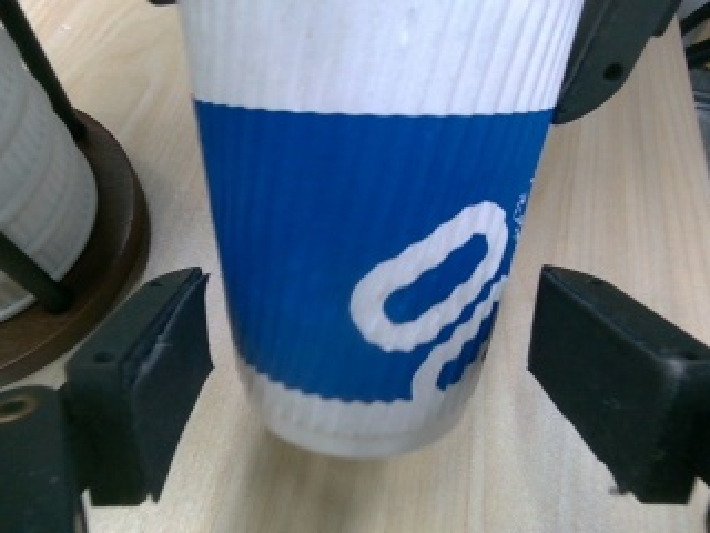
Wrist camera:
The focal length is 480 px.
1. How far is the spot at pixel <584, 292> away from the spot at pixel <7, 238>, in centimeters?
Somewhere around 11.7 centimeters.
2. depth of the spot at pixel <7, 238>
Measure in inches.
Looks like 4.0 inches.
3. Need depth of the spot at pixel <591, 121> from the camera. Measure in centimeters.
Depth: 21.2 centimeters.
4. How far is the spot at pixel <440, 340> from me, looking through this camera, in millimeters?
77 millimeters.
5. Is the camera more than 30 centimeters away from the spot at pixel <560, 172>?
nope
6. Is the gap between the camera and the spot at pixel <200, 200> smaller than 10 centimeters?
nope
